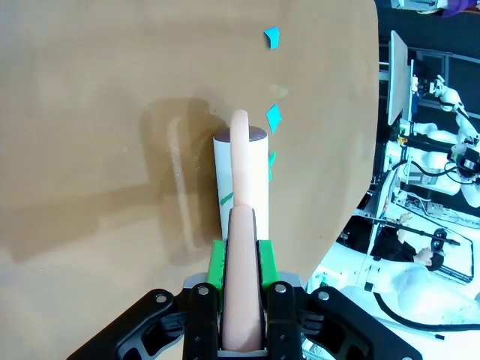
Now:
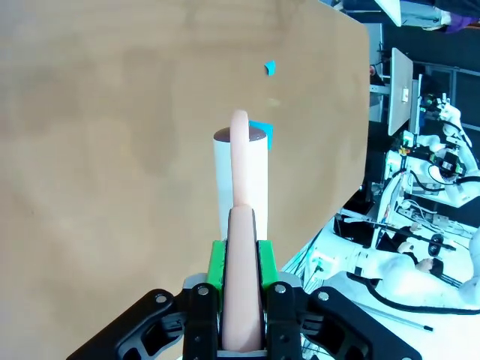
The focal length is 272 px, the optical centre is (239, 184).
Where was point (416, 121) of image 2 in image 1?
[409, 108]
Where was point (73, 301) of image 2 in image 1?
out of view
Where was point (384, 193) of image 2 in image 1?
[383, 187]
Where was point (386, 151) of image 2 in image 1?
[385, 141]
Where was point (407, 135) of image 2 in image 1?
[403, 123]
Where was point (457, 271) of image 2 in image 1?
[455, 261]
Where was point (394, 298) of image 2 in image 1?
[411, 316]
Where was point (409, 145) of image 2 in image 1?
[406, 133]
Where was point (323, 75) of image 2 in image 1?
[337, 55]
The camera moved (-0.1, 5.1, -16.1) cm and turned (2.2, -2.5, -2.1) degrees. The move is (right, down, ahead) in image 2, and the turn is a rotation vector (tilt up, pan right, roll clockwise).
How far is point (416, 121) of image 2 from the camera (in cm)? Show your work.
Match in image 1: (409, 108)
Lens distortion: too large to triangulate
Estimated depth ≈ 333.9 cm
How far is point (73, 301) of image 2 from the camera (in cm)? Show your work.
Match in image 1: out of view, so can't triangulate
Estimated depth ≈ 24.4 cm
